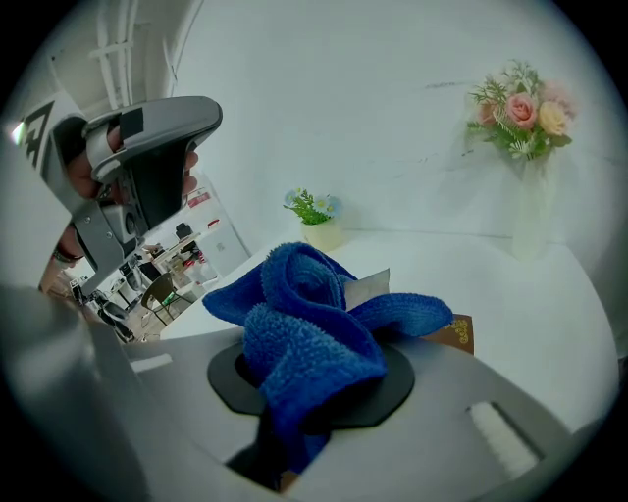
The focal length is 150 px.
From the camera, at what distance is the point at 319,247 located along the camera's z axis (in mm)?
388

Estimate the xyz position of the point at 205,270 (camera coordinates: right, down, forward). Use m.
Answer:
(-1.413, 0.325, 1.645)

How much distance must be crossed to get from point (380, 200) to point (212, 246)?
3.810 feet

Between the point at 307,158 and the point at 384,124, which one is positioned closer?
the point at 384,124

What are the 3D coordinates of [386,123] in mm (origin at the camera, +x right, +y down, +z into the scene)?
(146, -250, 234)

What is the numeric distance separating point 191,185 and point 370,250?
0.34 metres

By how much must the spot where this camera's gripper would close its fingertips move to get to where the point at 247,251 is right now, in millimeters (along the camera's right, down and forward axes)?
(-544, 0, 1045)

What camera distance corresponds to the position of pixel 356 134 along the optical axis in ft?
0.93

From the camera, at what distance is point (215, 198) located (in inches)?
38.02

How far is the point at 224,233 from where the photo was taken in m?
1.03

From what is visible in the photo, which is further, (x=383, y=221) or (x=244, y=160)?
(x=244, y=160)

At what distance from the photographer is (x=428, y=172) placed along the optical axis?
0.24 m

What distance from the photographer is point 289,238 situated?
1.756 feet

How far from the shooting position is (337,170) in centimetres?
36.4

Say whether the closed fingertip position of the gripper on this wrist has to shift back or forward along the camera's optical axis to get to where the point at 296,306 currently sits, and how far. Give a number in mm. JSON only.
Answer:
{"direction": "back", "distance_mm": 46}

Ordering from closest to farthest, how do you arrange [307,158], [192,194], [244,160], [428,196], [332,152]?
1. [428,196]
2. [332,152]
3. [307,158]
4. [244,160]
5. [192,194]

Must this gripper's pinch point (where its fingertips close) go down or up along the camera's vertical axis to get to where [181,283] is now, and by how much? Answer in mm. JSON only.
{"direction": "down", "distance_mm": 692}

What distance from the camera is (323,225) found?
1.188 ft

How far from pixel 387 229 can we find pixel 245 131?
61.8 cm

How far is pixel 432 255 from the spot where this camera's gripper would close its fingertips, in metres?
0.28

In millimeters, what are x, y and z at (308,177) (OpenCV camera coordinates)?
(-19, -206, 429)

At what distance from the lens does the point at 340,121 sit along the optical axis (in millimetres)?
282

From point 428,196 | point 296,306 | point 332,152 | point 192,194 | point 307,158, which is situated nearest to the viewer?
point 296,306

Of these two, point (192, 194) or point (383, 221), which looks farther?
point (192, 194)

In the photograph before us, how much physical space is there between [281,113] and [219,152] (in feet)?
1.74

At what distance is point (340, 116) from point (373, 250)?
32.5cm

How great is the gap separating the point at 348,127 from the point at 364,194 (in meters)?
0.17
